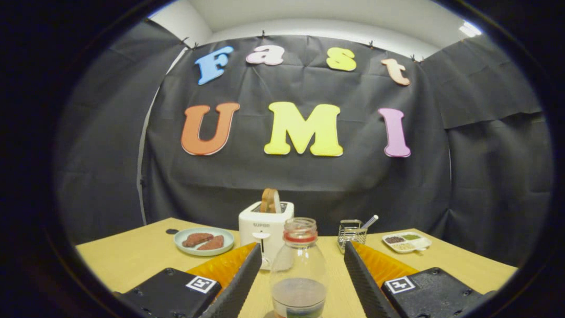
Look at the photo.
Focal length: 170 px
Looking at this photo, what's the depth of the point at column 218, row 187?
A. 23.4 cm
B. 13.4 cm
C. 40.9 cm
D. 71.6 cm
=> D.
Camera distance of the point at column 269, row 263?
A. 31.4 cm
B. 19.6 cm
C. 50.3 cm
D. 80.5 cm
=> A.
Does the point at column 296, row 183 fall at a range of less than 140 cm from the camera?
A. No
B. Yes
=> B.
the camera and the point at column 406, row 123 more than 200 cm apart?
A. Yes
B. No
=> B.
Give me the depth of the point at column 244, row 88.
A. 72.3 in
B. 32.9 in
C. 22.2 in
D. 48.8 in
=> B.
